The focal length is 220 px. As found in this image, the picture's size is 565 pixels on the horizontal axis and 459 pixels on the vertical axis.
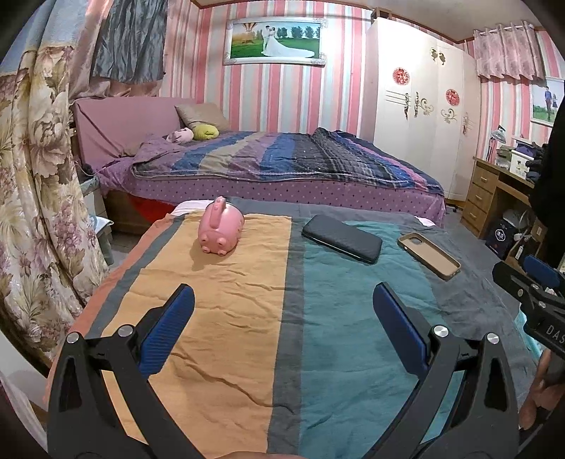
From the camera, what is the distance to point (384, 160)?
1.167 m

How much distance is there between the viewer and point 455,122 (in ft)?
5.848

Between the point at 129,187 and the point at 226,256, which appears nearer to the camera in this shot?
the point at 226,256

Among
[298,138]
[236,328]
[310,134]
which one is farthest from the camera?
[310,134]

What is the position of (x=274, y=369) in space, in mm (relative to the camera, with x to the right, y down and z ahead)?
(-9, 151, 191)

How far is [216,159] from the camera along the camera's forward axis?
1043mm

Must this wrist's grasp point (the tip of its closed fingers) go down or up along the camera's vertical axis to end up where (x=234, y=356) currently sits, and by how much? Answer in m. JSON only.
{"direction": "down", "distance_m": 0.107}

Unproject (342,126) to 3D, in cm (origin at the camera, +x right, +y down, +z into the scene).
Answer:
(78.8, -128.3, 258.1)

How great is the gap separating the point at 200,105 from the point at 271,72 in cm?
99.7

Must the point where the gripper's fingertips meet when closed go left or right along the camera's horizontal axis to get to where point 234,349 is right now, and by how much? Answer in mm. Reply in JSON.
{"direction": "left", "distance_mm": 52}

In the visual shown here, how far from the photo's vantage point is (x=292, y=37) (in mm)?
2048

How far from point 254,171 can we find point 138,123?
139.0 centimetres

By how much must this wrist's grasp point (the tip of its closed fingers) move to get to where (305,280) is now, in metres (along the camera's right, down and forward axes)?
(0.036, 0.051, 0.195)

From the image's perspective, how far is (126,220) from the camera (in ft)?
3.768

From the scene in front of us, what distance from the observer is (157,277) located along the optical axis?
29.1 cm

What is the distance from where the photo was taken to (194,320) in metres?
0.237

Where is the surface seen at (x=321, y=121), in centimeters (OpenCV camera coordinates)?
(50.2, -133.5, 258.2)

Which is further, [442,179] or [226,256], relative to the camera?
[442,179]

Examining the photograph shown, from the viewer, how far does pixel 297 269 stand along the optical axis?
0.347m

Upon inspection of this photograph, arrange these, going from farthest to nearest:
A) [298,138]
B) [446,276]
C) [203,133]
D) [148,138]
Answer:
[298,138] → [203,133] → [148,138] → [446,276]

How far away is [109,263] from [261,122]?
2.587m

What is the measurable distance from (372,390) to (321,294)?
157 mm

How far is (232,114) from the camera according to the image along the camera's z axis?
262.1 cm

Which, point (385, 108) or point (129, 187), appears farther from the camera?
point (385, 108)

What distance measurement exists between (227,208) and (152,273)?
0.167 m

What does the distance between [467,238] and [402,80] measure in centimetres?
175.0

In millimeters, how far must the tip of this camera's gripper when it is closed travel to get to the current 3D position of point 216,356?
143
